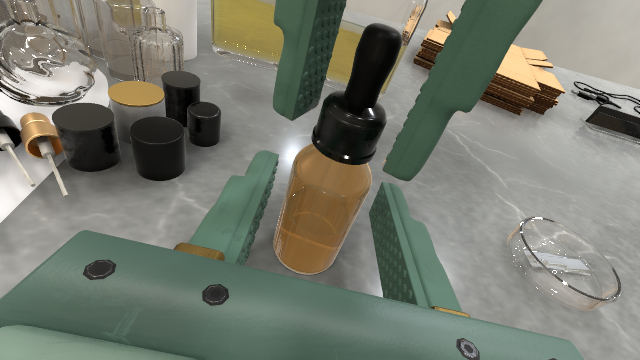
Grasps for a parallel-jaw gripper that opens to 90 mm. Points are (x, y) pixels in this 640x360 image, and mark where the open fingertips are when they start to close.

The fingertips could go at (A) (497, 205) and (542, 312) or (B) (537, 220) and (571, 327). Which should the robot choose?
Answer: B

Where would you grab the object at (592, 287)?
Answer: [[499, 219], [620, 326]]

